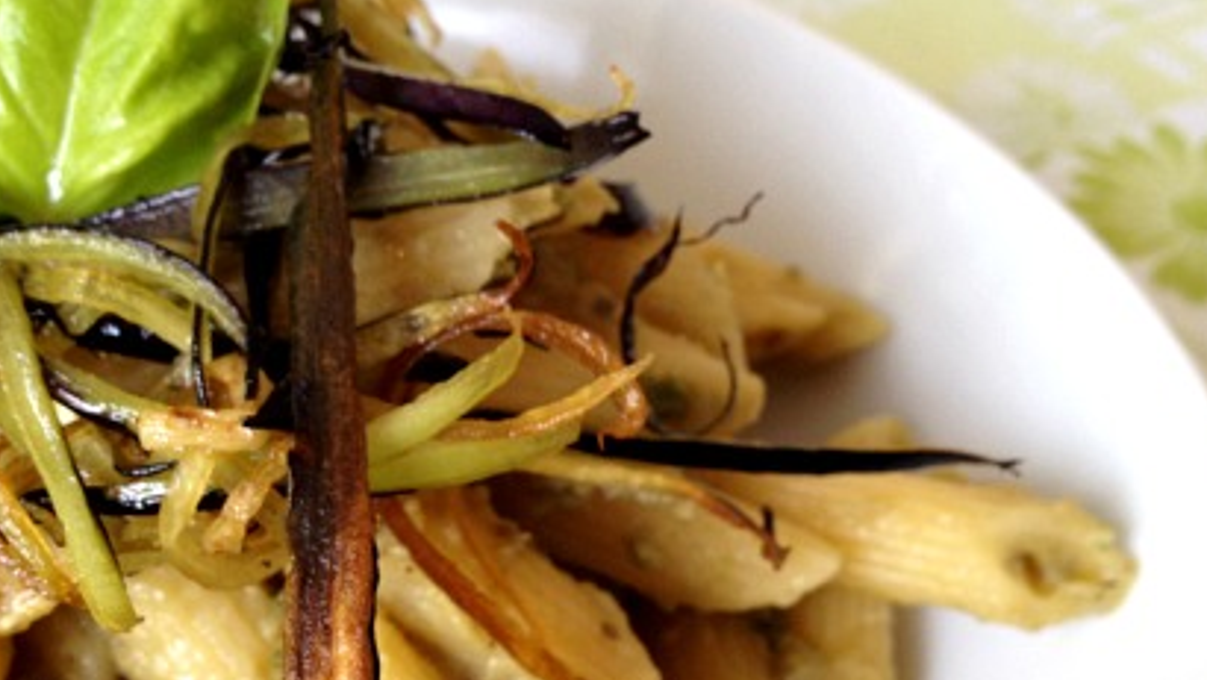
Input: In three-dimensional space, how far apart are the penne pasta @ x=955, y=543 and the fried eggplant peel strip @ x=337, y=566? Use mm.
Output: 80
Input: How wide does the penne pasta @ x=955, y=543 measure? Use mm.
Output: 12
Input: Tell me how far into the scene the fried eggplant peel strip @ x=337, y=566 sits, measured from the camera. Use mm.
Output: 182
